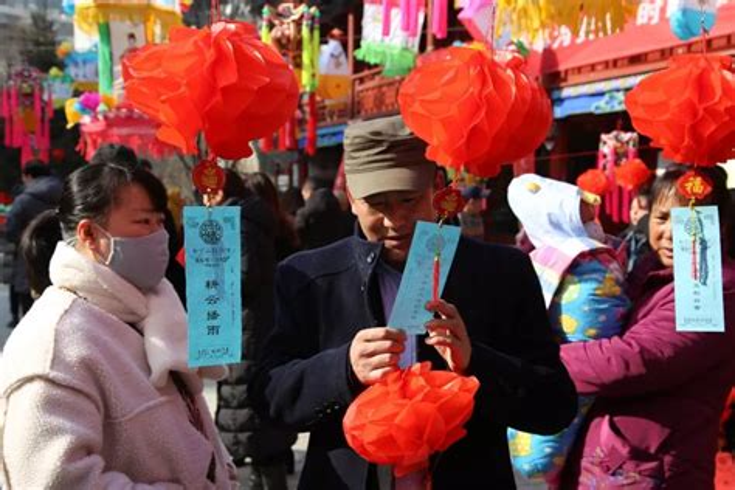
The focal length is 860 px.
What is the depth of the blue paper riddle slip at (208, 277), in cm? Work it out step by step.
Edges: (211, 207), (215, 366)
Real size ~ 29.3 cm
Size in the image = sqrt((215 - 211)**2 + (366 - 207)**2) = 159 px
Depth = focal length * real size / size in the image = 860 * 29.3 / 159 = 158.5 cm
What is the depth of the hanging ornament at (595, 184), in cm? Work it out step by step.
Edges: (575, 182), (610, 182)
Real size ~ 27.3 cm
Size in the image = 610 - 575 = 35 px
Depth = focal length * real size / size in the image = 860 * 27.3 / 35 = 670.8 cm
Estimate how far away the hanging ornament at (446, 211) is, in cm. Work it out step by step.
Edges: (440, 189), (438, 299)
Real size ~ 20.4 cm
Size in the image = sqrt((440 - 438)**2 + (299 - 189)**2) = 110 px
Depth = focal length * real size / size in the image = 860 * 20.4 / 110 = 159.5 cm
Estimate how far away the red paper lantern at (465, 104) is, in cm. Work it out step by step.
Edges: (400, 112), (551, 112)
Real size ~ 28.0 cm
Size in the image = 551 - 400 = 151 px
Depth = focal length * real size / size in the image = 860 * 28.0 / 151 = 159.5 cm
